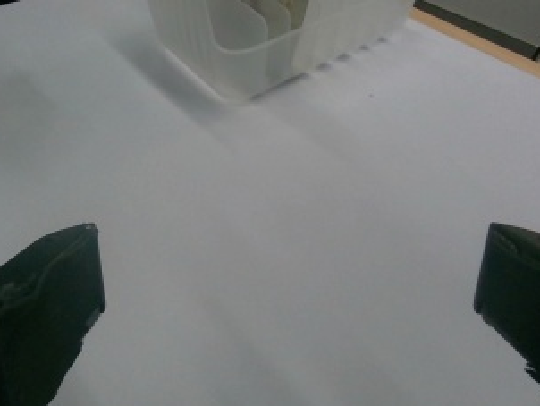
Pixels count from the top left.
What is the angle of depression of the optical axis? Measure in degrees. 53
